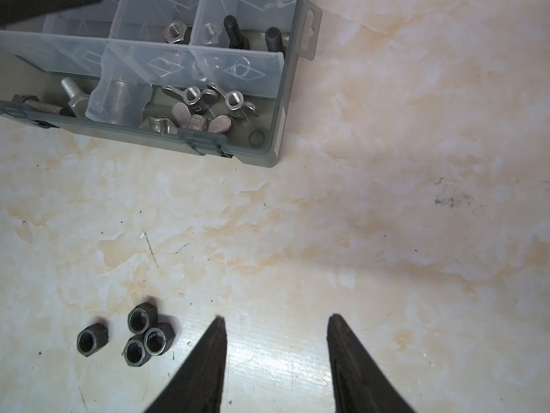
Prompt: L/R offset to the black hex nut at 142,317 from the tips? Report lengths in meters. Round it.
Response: left by 0.12 m

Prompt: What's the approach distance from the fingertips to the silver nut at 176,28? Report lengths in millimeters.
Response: 221 mm

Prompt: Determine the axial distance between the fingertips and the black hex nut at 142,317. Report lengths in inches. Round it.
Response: 3 in

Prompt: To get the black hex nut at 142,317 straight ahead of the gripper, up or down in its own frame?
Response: down

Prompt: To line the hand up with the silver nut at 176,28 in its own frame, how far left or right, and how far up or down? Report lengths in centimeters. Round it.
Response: left by 10 cm; up by 12 cm

